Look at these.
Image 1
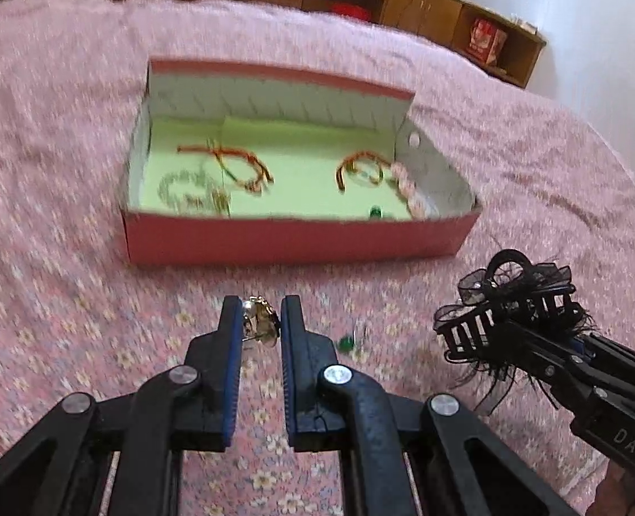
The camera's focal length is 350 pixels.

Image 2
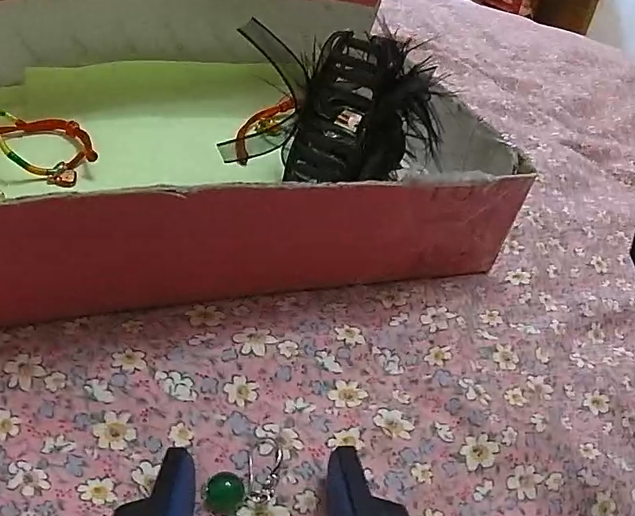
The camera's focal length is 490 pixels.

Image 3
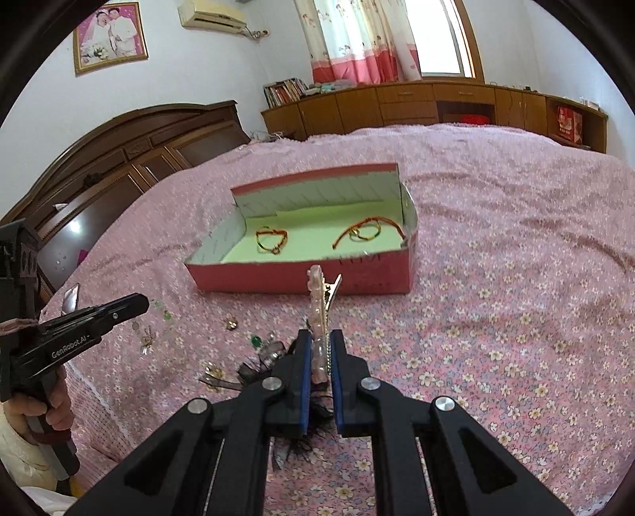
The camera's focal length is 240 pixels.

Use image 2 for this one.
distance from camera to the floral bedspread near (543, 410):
15.6 cm
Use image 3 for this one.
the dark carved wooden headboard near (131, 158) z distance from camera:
89.2 cm
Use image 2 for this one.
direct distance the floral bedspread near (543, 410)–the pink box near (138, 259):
14.4 cm
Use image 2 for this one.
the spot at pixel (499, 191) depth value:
17.5 cm
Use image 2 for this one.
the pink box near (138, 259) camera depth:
12.9 cm
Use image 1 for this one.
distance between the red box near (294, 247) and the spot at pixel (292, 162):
13.1 cm
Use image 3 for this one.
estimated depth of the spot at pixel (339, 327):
21.7 cm
